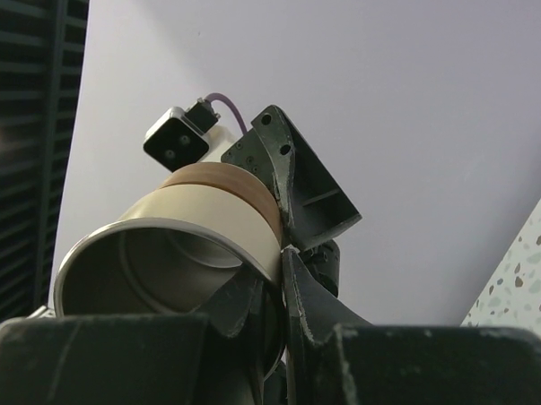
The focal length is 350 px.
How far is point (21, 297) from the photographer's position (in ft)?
8.80

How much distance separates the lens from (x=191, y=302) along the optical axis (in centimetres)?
16.9

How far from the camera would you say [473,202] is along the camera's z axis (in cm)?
67.7

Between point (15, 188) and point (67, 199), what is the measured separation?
1.87 meters

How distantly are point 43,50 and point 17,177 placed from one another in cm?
80.0

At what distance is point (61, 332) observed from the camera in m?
0.03

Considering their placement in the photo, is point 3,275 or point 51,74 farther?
point 3,275

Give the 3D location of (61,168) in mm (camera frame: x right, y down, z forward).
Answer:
(-1523, -251, 2594)

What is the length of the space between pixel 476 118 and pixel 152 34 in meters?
0.62

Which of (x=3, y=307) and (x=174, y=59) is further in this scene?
(x=3, y=307)

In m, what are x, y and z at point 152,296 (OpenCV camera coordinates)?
(-0.054, 0.042, 0.159)

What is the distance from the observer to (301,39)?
0.64 m

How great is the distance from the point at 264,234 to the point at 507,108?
67.0cm

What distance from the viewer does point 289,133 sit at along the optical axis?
0.768ft

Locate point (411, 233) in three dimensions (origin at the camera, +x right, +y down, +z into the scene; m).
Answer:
(0.290, 0.064, 0.716)

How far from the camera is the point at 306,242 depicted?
170mm

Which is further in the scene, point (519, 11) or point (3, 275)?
point (3, 275)

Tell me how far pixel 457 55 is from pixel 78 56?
2512 mm

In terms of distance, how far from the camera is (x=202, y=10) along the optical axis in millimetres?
645

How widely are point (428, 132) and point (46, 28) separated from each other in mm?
2302

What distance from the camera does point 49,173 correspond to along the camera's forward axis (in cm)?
248.7

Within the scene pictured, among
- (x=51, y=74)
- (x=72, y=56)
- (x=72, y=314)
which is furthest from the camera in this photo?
(x=72, y=56)

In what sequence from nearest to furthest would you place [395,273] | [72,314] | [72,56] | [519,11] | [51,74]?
[72,314]
[519,11]
[395,273]
[51,74]
[72,56]
